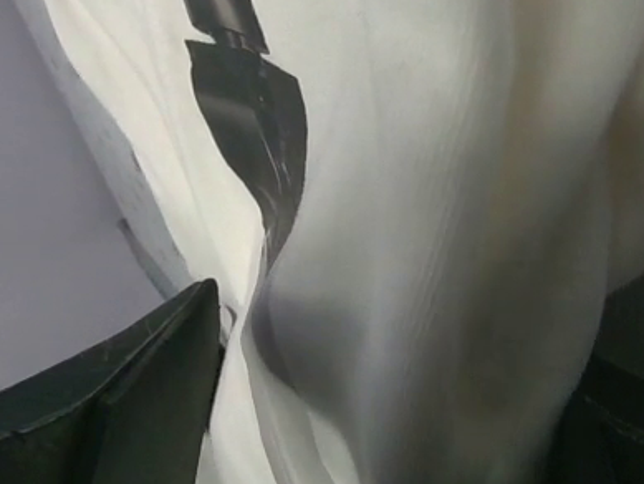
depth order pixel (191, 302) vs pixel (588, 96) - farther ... Pixel (191, 302).
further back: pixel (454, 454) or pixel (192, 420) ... Pixel (192, 420).
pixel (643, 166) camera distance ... 0.077 m.
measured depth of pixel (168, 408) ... 0.106 m.
